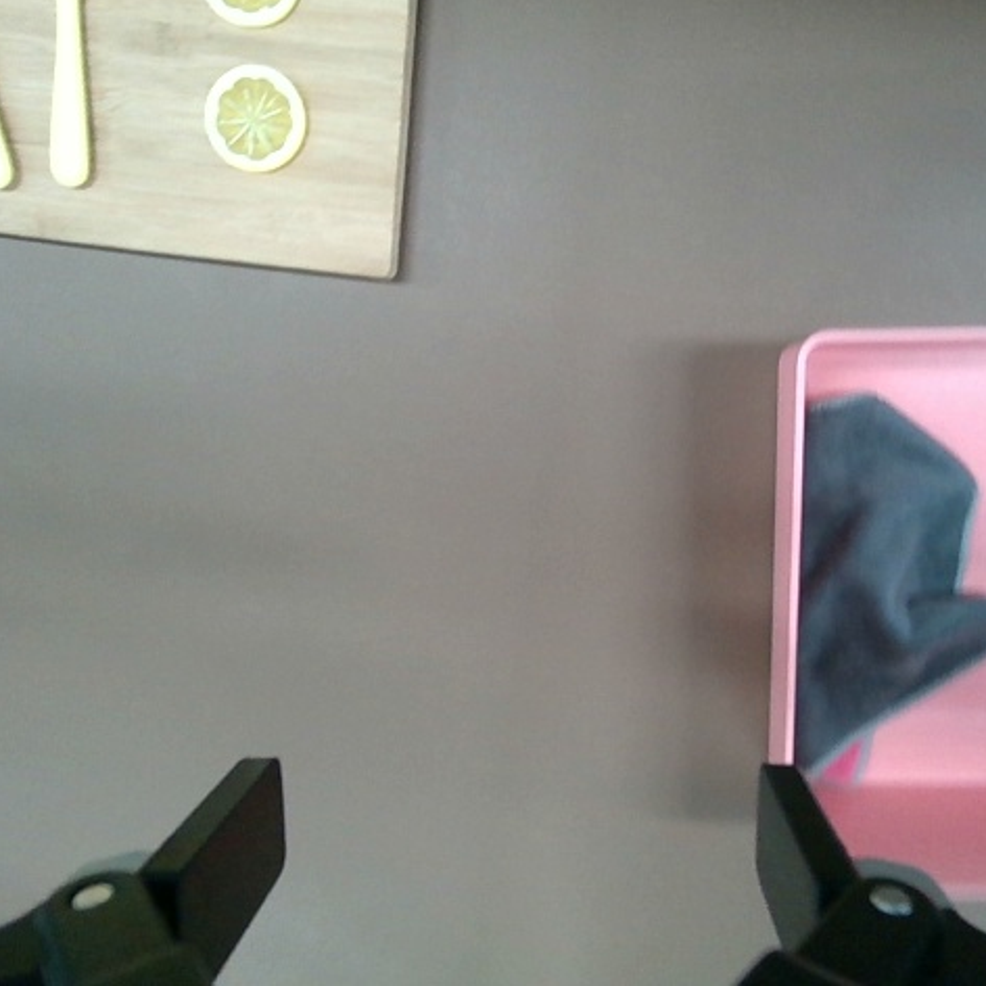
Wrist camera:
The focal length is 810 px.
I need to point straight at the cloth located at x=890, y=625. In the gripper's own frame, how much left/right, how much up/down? Right: 20.8 centimetres / down: 6.6 centimetres.
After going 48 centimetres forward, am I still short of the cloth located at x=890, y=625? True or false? False.
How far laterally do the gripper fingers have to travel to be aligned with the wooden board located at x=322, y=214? Left: 14.2 centimetres.
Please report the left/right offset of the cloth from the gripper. Right: 20.8 centimetres.
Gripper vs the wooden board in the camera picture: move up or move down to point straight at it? Up.
